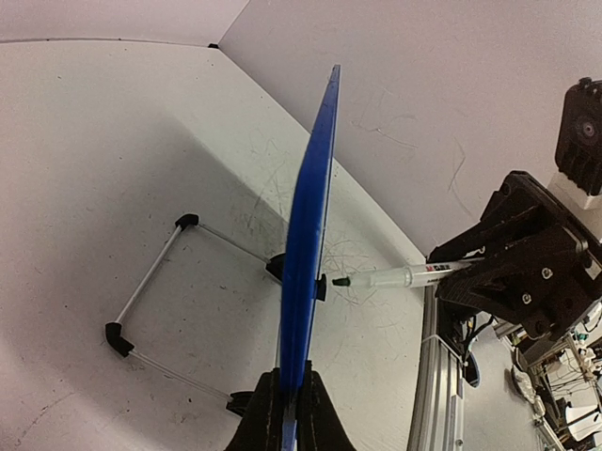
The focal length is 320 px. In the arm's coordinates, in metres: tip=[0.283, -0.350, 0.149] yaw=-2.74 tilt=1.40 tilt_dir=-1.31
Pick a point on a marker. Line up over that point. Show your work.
Marker: pixel (415, 276)
Spot straight below the gripper: (158, 437)
Offset right in the image ≈ 0.045 m
Offset up in the image ≈ 0.048 m
Image right, in the arm's axes = (cos(yaw), sin(yaw)) = (cos(-2.74), sin(-2.74)) = (-0.920, -0.391)
Image up, in the arm's axes = (-sin(yaw), cos(yaw)) = (0.391, -0.920)
Move = offset right × image right + offset up × image up = 0.045 × (-0.920, -0.391) + 0.048 × (0.391, -0.920) = (-0.023, -0.062) m
Goal = tip + move = (0.283, -0.350) + (-0.023, -0.062) = (0.260, -0.412) m
Distance to move = √((-0.023)² + (-0.062)²) = 0.066 m
Lined up to begin with (within 0.02 m)? 0.066 ≥ 0.02, so no
